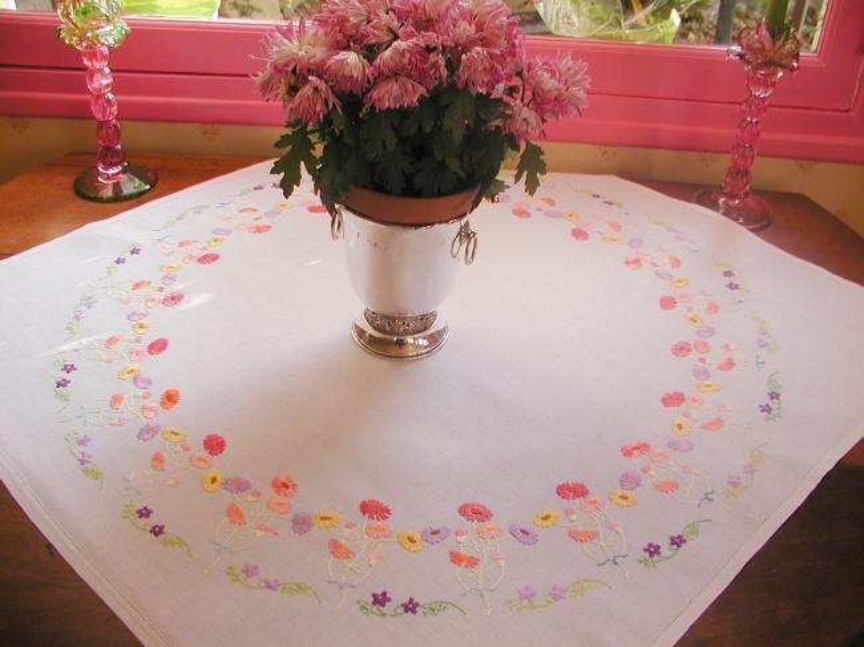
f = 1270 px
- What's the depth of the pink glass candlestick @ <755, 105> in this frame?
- 5.6 ft
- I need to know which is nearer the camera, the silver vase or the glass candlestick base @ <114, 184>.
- The silver vase
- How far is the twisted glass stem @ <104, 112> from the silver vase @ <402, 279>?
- 1.9 ft
